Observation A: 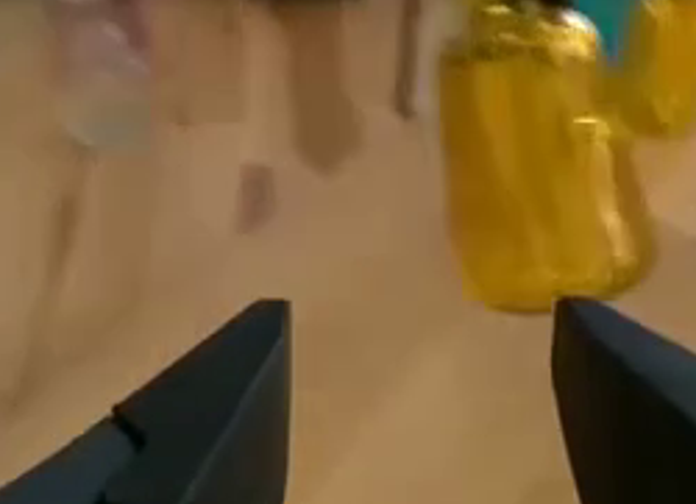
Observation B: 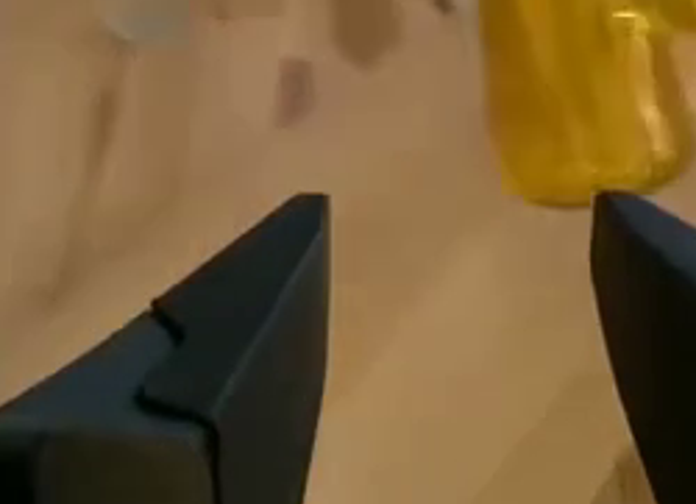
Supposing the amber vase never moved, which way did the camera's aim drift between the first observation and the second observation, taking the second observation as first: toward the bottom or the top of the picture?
the top

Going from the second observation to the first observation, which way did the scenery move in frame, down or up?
down

